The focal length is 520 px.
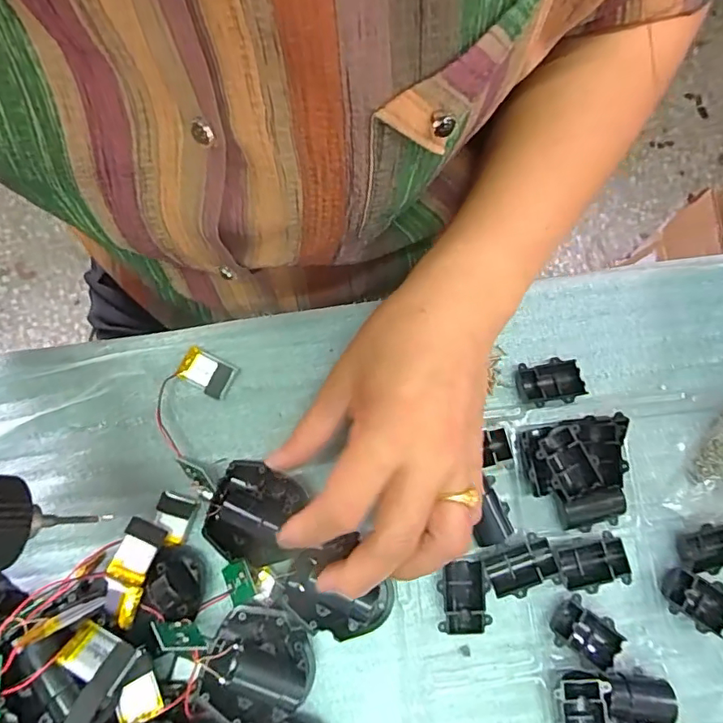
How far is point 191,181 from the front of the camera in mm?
218

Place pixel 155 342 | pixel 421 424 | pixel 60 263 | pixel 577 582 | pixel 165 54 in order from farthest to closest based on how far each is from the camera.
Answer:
pixel 60 263
pixel 155 342
pixel 577 582
pixel 421 424
pixel 165 54

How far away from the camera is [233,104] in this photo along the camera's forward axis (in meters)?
0.19

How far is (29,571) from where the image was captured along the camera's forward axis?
0.30m

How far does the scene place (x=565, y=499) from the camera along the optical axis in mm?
292

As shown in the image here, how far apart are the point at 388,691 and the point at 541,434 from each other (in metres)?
0.17

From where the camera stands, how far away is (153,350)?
1.050 ft

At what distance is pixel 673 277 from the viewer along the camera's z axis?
1.103ft

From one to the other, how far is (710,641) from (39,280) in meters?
1.21

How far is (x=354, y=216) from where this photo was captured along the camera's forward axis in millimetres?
239

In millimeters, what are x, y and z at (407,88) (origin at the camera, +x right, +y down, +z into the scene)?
(17, -101, 192)

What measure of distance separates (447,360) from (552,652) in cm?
18.1

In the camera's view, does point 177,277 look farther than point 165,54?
Yes

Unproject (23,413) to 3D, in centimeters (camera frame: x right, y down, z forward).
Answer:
(-20.3, 3.1, 31.3)

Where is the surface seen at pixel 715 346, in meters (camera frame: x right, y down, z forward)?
(0.224, -0.010, 0.330)

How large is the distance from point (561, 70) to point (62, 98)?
0.758 ft

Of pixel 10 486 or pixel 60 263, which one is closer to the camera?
pixel 10 486

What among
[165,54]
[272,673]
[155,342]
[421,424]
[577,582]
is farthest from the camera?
[155,342]

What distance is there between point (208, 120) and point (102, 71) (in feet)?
0.13

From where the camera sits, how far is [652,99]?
274mm

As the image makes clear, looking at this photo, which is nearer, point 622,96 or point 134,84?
point 134,84

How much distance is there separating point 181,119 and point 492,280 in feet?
0.49

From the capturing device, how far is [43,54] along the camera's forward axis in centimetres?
18.0
